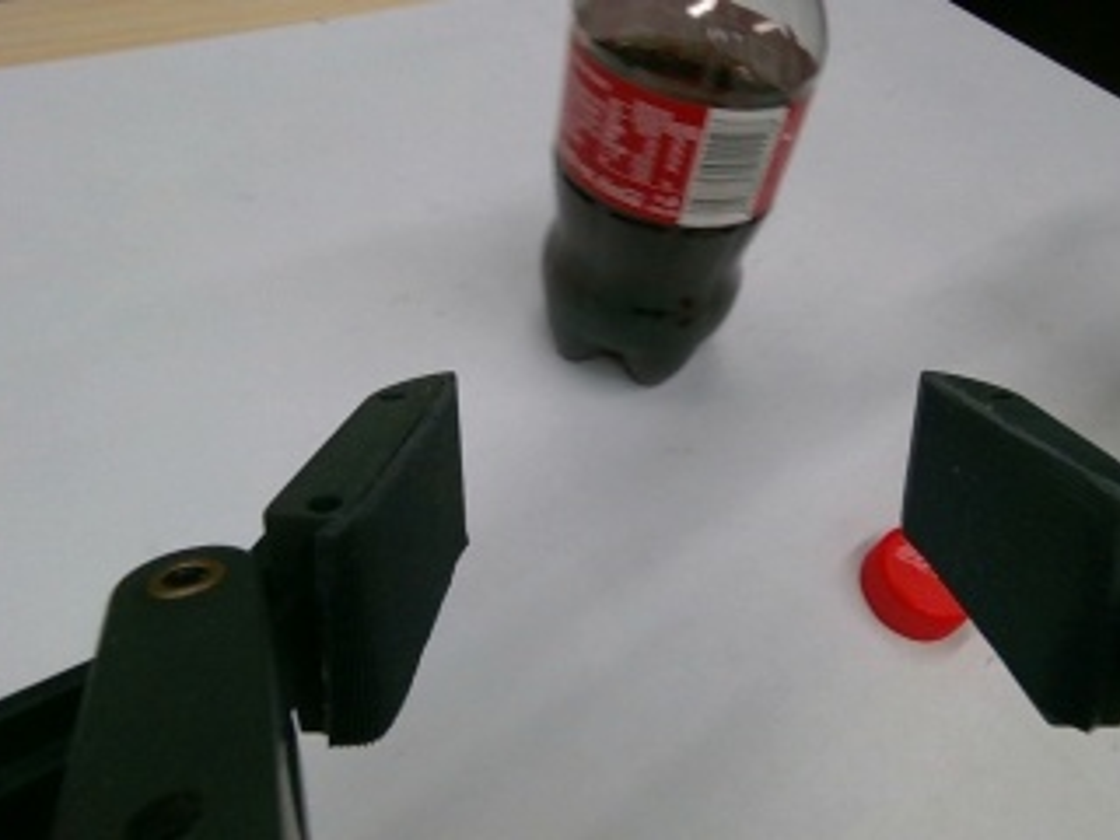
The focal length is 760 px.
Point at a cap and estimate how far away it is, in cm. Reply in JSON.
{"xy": [908, 582], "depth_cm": 20.0}
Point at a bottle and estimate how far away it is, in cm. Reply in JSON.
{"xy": [677, 194], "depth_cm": 18.2}
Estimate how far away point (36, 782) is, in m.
0.061
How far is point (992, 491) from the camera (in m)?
0.090
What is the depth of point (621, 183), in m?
0.183
